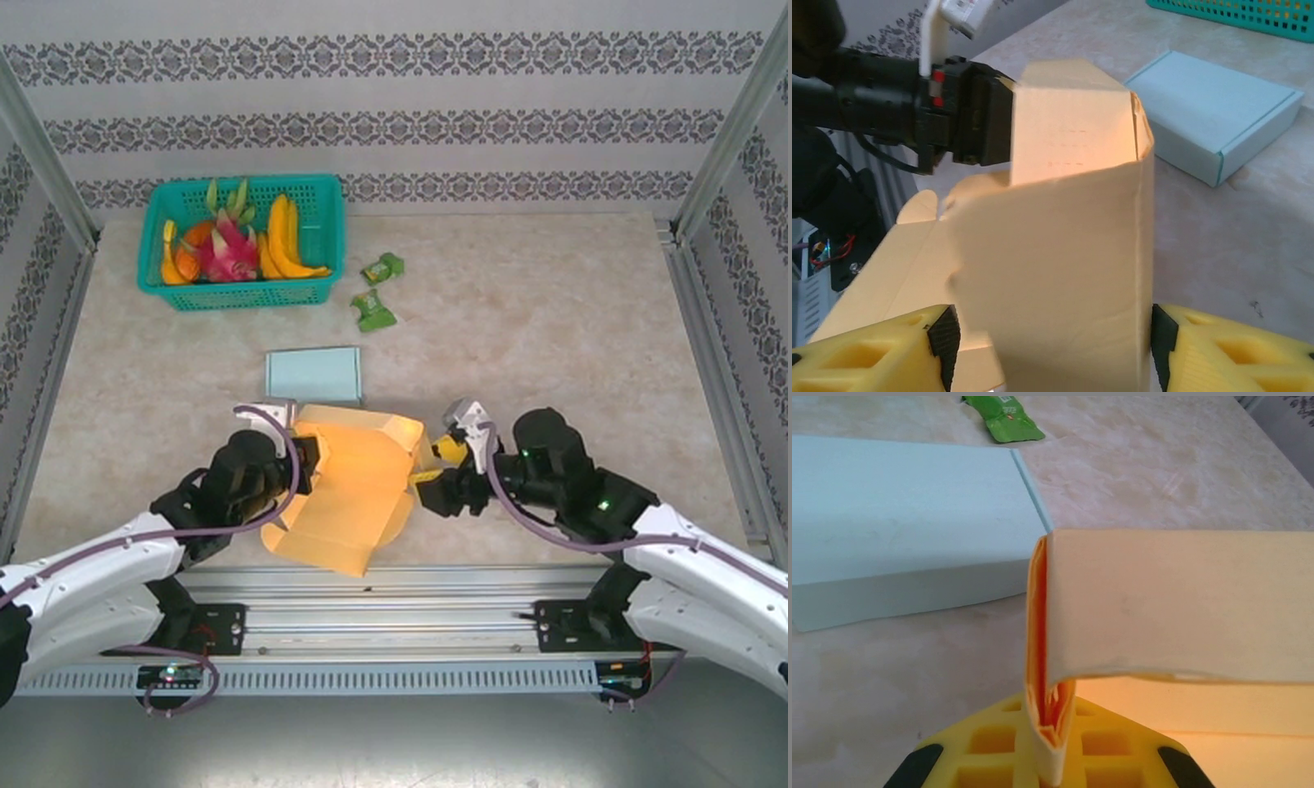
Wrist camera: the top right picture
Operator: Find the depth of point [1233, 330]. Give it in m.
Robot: Maybe 0.072 m.
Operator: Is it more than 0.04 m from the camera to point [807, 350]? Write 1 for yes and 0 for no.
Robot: 1
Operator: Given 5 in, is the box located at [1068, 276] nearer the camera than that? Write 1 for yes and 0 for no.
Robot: 1
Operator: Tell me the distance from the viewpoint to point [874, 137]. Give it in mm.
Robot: Close to 222 mm.
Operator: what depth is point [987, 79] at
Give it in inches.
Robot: 8.3 in from the camera.
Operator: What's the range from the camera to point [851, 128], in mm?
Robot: 214 mm or so.
